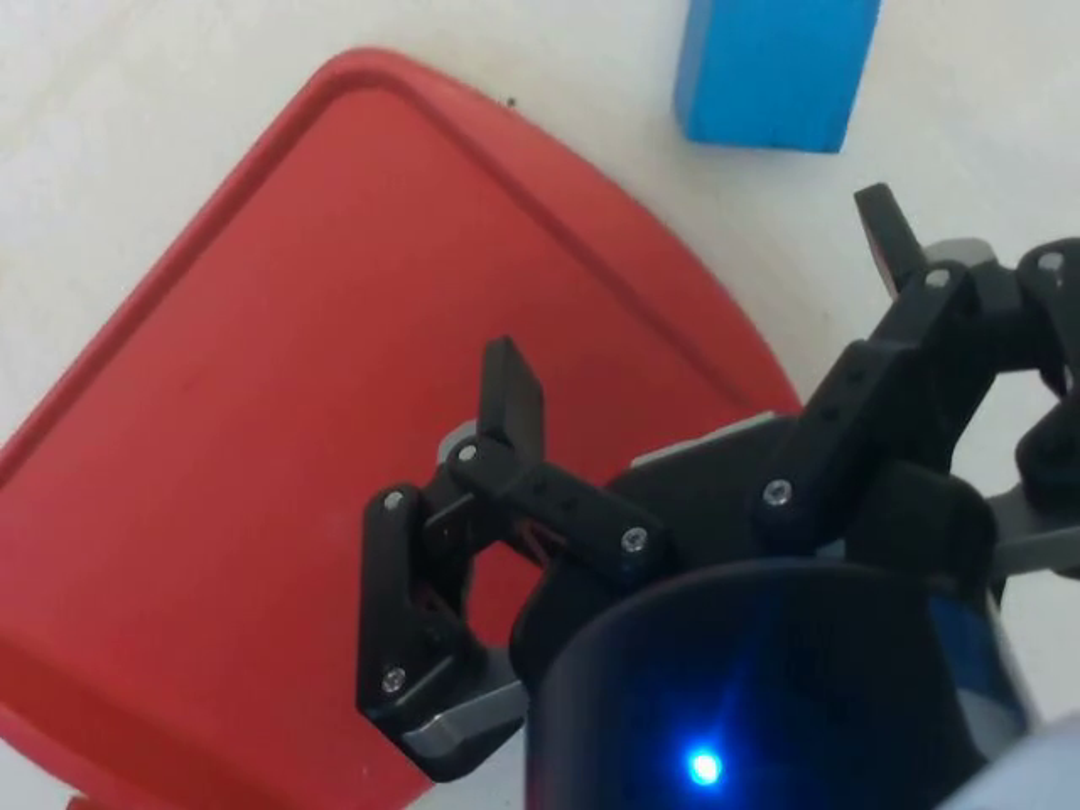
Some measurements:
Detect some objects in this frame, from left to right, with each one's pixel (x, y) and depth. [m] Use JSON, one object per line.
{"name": "red plastic tray", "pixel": [181, 512], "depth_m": 0.449}
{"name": "blue block", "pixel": [753, 73], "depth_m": 0.305}

